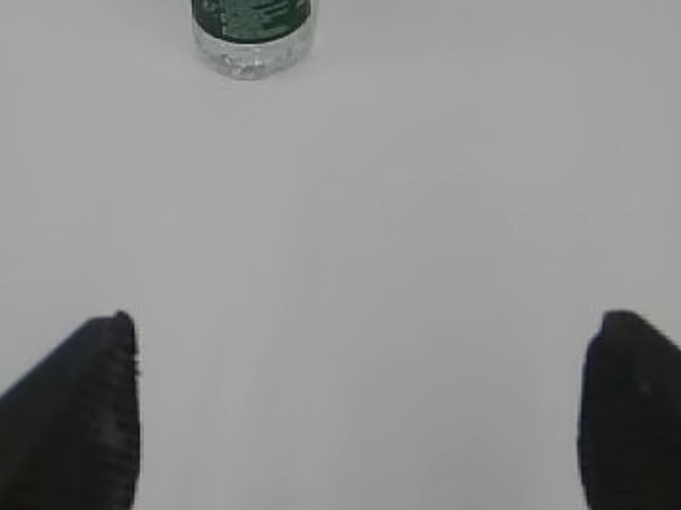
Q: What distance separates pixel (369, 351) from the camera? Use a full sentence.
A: Pixel (369, 351) has a depth from the camera of 14.8 inches.
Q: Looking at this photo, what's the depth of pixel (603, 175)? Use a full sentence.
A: The estimated depth of pixel (603, 175) from the camera is 16.9 inches.
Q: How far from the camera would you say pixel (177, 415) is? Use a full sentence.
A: In this image, the depth of pixel (177, 415) is roughly 14.2 inches.
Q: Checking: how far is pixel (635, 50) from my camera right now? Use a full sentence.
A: The z-distance from the camera to pixel (635, 50) is 18.8 inches.
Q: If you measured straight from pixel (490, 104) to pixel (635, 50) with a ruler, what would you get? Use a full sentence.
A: Pixel (490, 104) and pixel (635, 50) are 3.5 inches apart.
